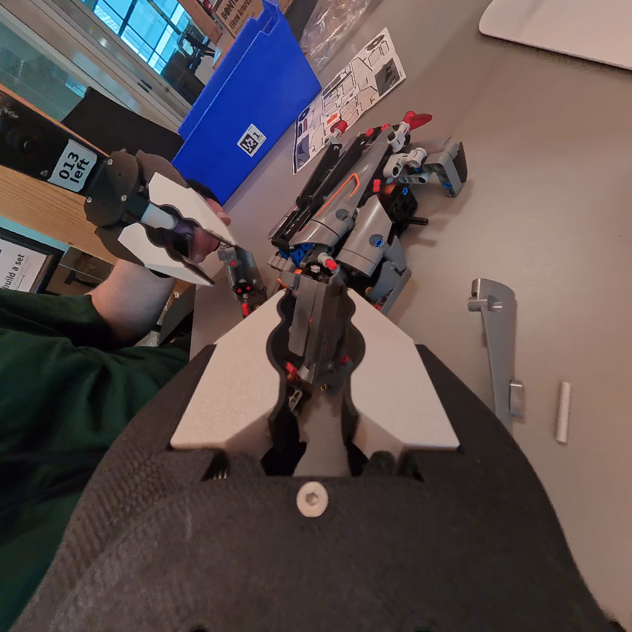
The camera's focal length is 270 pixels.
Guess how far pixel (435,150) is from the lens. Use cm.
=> 16.1cm
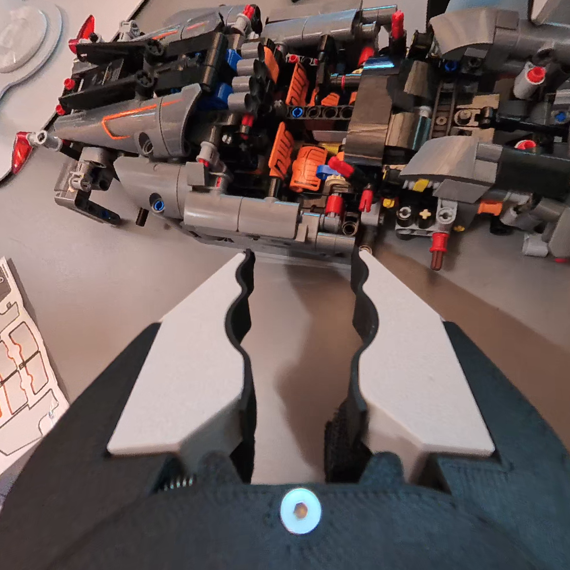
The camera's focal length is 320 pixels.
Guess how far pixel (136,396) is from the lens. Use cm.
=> 7.3cm
